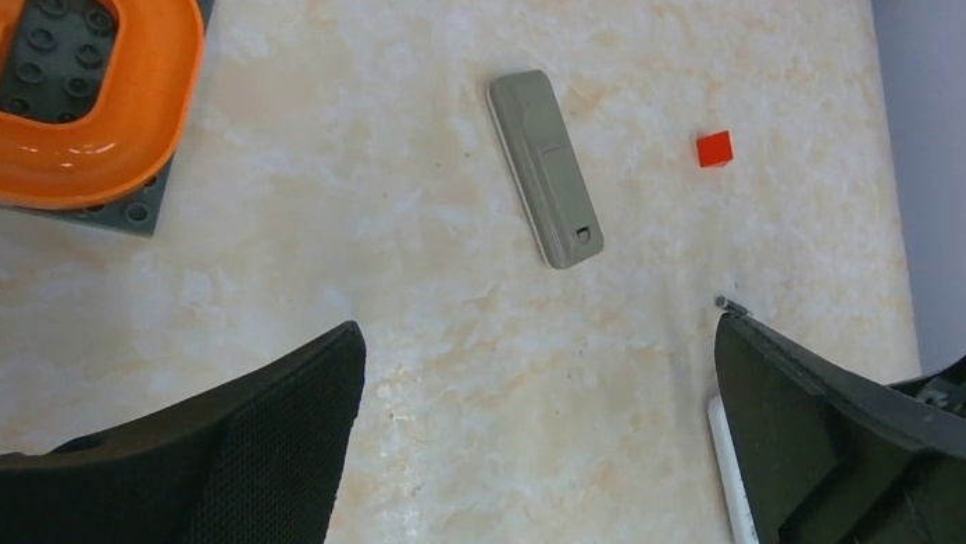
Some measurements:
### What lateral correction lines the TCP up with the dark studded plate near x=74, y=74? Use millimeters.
left 203 mm

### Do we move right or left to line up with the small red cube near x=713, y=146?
right

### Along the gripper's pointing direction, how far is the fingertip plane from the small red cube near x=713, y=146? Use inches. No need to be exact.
13 in

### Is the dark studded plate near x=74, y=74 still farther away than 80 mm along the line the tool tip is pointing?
yes

